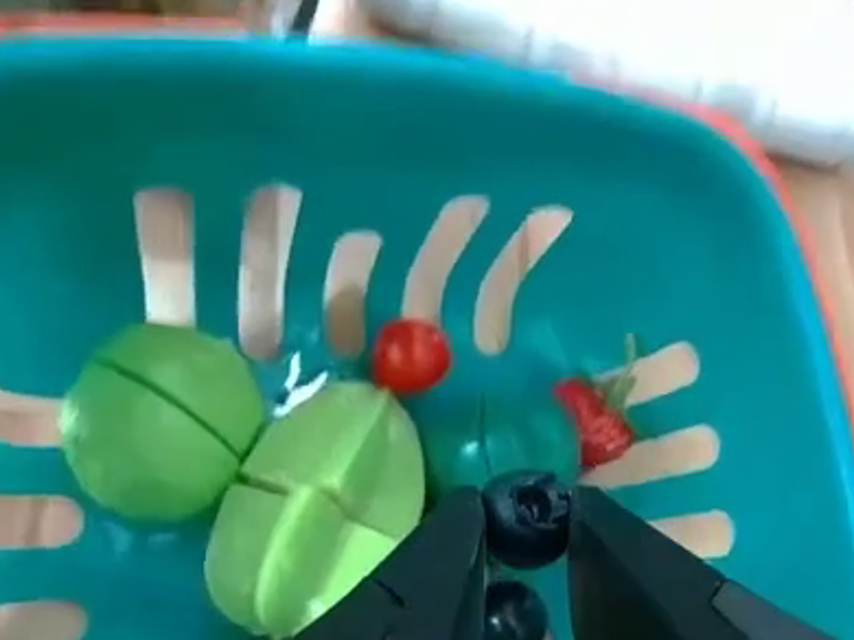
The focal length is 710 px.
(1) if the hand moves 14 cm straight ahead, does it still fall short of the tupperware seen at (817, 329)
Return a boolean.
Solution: False
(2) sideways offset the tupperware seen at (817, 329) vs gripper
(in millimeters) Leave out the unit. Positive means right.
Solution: +83
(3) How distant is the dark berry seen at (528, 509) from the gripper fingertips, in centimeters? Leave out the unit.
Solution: 0.8
